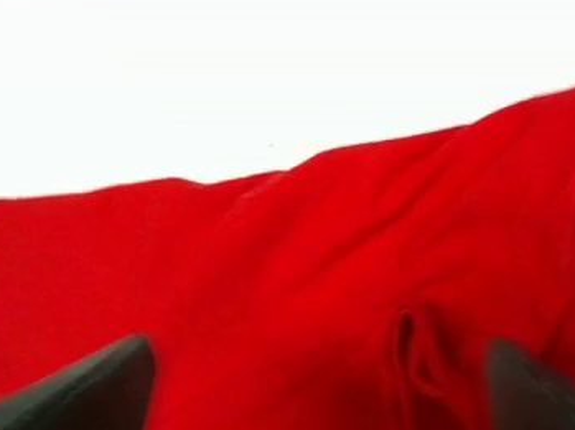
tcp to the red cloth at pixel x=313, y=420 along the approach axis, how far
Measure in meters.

0.026

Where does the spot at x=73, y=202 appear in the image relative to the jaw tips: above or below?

above

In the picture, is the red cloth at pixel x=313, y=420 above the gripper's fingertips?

no

